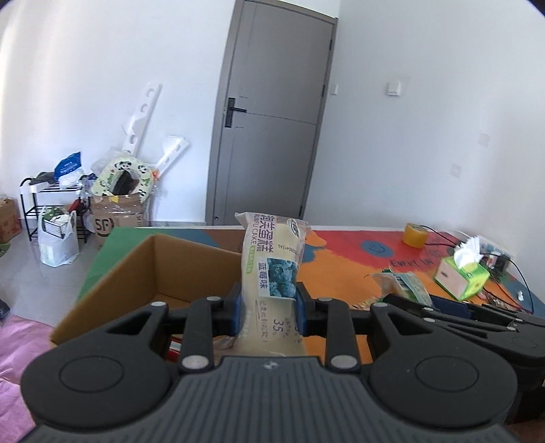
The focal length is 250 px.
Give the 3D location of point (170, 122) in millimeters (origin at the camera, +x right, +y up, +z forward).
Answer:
(-722, 765, 1629)

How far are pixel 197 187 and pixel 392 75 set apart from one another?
158.7 cm

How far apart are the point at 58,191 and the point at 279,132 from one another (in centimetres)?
179.9

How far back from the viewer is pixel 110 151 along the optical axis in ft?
4.439

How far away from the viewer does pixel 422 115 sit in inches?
39.47

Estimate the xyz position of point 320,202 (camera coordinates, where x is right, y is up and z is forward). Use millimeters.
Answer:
(399, 202, 2009)

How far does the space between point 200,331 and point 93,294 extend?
7.39 inches

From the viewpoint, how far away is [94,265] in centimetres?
37.0

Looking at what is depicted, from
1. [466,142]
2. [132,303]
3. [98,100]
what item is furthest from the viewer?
[98,100]

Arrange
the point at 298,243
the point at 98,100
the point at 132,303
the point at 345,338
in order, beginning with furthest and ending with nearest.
the point at 98,100, the point at 132,303, the point at 298,243, the point at 345,338

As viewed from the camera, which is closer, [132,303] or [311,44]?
[132,303]

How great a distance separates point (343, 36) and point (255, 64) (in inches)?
30.04

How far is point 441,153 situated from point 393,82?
547 millimetres

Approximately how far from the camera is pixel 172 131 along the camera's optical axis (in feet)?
5.451

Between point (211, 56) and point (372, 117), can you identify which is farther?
point (211, 56)

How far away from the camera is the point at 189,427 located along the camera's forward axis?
0.037m

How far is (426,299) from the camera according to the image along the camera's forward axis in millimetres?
169

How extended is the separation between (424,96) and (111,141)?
2.025 m

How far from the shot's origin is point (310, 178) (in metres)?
2.163

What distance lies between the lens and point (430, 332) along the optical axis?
2.75 inches

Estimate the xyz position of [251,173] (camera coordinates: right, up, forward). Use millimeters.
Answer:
(-152, 431, 2005)

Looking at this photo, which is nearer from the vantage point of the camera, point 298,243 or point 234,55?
point 298,243

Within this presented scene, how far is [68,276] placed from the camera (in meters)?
1.229
